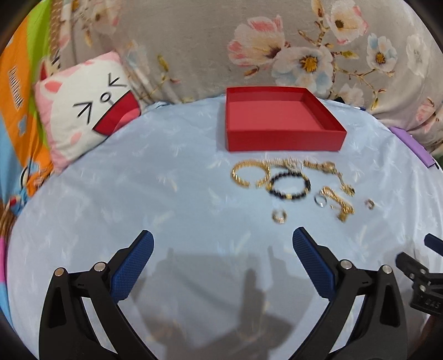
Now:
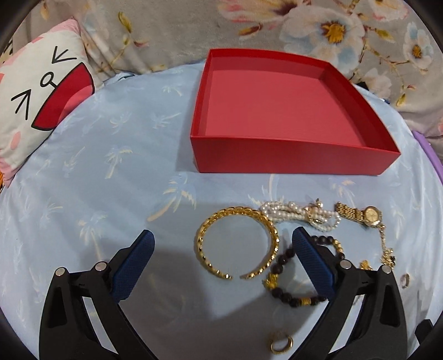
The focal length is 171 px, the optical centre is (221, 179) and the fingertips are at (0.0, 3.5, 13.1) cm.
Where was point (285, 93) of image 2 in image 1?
[276, 113]
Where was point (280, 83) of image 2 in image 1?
[273, 107]
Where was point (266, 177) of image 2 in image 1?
[266, 152]
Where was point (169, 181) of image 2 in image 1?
[213, 156]
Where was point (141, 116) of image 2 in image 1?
[187, 128]
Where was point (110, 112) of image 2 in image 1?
[162, 126]
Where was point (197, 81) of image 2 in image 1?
[221, 108]
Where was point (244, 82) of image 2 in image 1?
[250, 108]
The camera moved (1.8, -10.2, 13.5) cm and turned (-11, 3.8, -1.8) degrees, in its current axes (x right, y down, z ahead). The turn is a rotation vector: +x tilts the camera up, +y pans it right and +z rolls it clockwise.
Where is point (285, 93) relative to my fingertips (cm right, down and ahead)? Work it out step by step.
Match in image 1: (276, 113)
Lens distortion: too large to triangulate
Depth by eye ≈ 23.5 cm
Right of the camera ≈ 10.3 cm
Down from the camera ≈ -13.8 cm
Offset = (right, down, depth) − fingertips = (10.3, -13.8, 23.5) − (0.0, 3.5, 13.1) = (10.3, -17.3, 10.4) cm
If I closed now, would that point be between the fingertips? no
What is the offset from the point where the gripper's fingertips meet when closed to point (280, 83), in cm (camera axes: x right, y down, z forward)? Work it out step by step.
Match in image 1: (273, 107)
Lens distortion: too large to triangulate
Depth by eye ≈ 25.2 cm
Right of the camera ≈ 10.4 cm
Down from the camera ≈ -17.0 cm
Offset = (right, down, depth) − fingertips = (10.4, -17.0, 25.2) − (0.0, 3.5, 13.1) = (10.4, -20.5, 12.1) cm
If I closed now, would that point be between the fingertips? no
